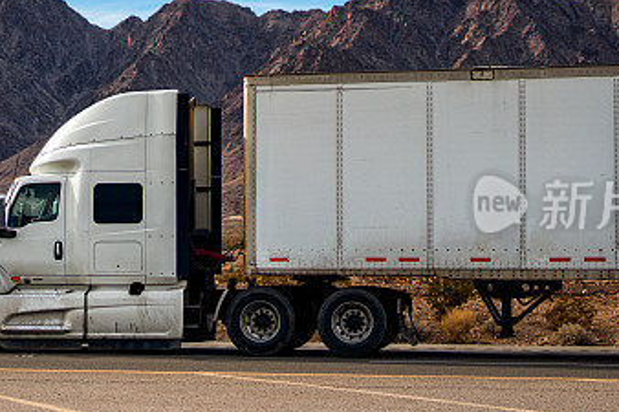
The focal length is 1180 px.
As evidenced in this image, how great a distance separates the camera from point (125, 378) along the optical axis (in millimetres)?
13041

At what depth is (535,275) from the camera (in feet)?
55.9

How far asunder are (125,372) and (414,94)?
624cm

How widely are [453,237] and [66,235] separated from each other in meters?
5.52

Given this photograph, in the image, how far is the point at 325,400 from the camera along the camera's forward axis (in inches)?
454

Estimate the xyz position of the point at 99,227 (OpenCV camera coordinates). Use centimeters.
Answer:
(-304, 32, 1695)

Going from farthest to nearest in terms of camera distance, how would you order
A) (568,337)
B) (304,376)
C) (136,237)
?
(568,337), (136,237), (304,376)

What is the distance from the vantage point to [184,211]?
17115 mm

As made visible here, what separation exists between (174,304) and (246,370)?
2.70 meters

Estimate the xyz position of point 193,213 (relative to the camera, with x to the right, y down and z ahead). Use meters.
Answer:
(-1.73, 0.11, 17.49)

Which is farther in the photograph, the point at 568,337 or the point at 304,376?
the point at 568,337

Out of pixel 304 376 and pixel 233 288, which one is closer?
pixel 304 376

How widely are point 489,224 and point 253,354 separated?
3.82 metres

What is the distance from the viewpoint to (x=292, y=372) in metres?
14.3

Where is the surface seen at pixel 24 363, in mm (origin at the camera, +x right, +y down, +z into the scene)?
(-3624, 2019, 14778)

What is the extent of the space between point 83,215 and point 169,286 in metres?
1.64

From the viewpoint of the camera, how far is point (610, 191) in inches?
668

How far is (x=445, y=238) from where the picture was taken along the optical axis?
56.0 feet

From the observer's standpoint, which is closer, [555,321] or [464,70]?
[464,70]

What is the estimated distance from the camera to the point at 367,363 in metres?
16.1

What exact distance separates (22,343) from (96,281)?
7.20 feet

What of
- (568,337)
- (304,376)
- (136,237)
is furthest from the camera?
(568,337)

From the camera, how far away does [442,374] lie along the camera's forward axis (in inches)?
569
